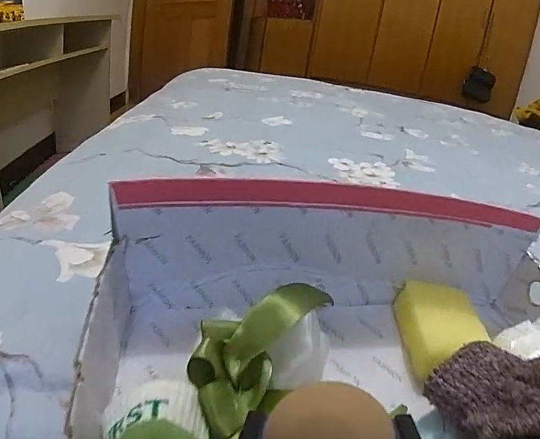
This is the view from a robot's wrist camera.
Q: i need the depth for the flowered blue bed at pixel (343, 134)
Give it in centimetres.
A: Looks like 67.5 centimetres.
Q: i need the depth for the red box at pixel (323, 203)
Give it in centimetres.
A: Looks like 22.7 centimetres.
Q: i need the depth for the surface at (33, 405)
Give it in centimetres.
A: Looks like 17.5 centimetres.
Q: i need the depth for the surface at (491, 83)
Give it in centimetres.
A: Looks like 255.6 centimetres.
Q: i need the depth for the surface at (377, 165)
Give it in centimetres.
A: Looks like 54.2 centimetres.
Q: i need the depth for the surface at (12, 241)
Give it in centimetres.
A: Looks like 31.2 centimetres.
